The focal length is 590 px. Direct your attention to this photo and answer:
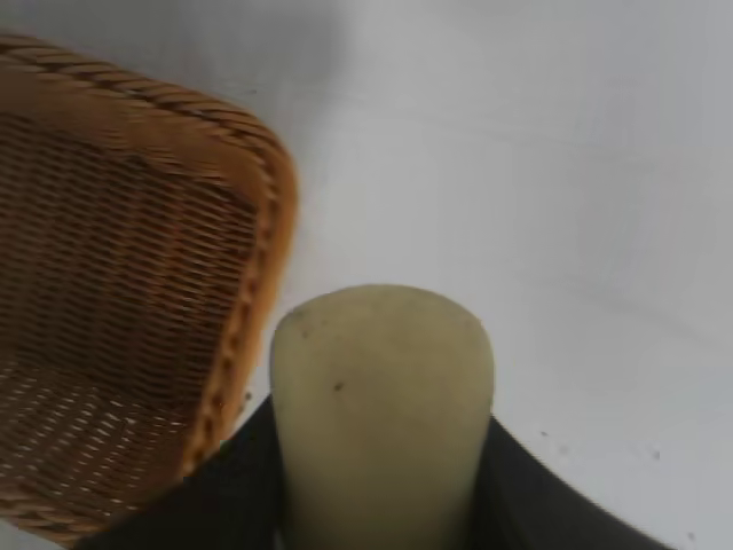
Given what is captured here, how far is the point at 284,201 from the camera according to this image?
22.3 cm

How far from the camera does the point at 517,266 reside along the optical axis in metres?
0.308

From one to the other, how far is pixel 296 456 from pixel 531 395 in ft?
0.809

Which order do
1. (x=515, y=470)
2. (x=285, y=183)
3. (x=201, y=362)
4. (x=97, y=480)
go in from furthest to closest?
(x=201, y=362) → (x=97, y=480) → (x=285, y=183) → (x=515, y=470)

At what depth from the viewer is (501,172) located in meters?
0.308

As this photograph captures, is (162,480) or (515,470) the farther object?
(162,480)

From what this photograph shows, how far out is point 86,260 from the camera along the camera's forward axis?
1.002 ft

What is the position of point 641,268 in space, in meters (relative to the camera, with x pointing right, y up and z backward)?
(0.141, -0.003, -0.306)

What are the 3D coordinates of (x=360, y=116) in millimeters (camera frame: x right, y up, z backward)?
(-5, 77, -310)

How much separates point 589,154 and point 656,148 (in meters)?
0.034

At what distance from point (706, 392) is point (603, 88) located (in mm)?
166

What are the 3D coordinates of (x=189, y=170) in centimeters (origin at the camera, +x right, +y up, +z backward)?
(-9.2, 4.7, -29.9)

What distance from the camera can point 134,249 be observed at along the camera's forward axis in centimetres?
30.5

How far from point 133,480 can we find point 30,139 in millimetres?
181

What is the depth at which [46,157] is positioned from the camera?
1.006 ft

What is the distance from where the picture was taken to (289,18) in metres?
0.309

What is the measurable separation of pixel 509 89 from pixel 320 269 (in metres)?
0.137

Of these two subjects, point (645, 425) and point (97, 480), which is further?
point (645, 425)

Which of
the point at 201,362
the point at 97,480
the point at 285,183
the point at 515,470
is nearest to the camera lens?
the point at 515,470

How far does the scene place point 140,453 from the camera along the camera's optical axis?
274 millimetres

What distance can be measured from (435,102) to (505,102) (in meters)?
0.036

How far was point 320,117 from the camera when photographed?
1.018ft
